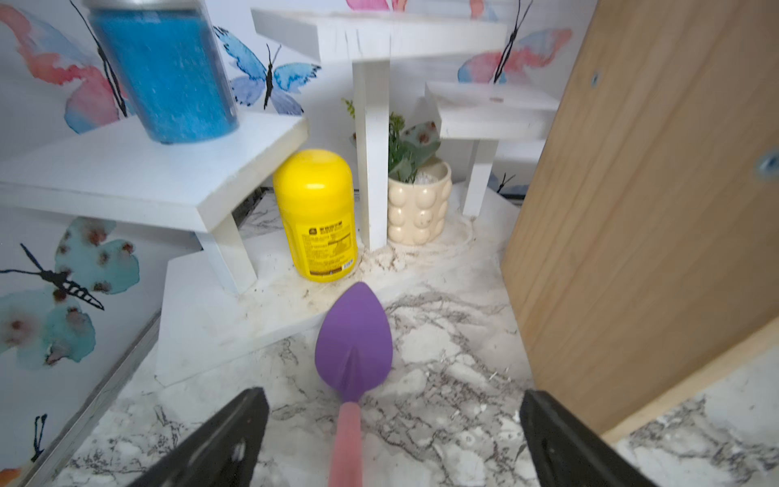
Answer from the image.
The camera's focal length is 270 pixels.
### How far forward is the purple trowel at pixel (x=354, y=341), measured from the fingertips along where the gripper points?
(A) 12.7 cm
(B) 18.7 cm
A

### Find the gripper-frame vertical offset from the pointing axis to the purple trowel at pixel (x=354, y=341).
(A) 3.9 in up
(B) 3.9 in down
B

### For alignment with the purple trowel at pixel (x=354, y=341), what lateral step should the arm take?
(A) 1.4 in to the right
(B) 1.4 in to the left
B

